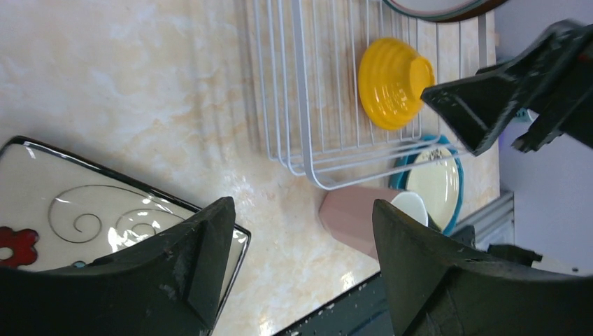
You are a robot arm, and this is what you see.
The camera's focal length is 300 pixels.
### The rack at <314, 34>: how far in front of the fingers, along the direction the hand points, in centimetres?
Around 28.4 centimetres to go.

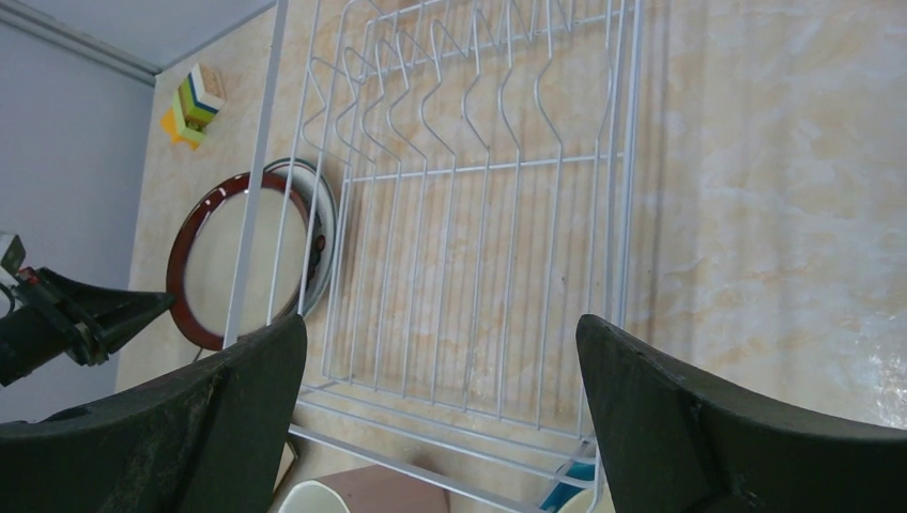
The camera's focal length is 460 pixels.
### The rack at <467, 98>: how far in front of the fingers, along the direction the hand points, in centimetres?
Around 30.6 centimetres to go.

